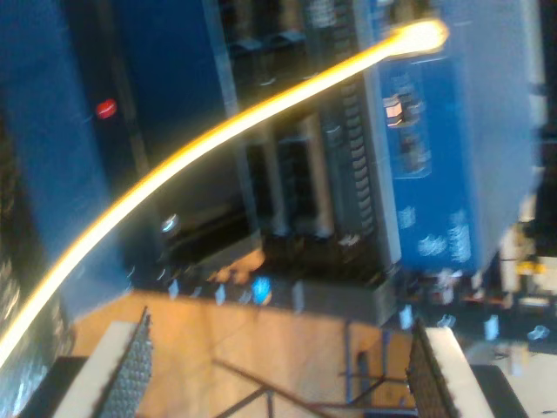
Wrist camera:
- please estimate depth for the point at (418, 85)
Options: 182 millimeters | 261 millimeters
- 261 millimeters
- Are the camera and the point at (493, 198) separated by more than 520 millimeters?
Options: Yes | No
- No
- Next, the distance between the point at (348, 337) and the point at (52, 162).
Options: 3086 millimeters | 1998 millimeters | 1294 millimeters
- 1998 millimeters
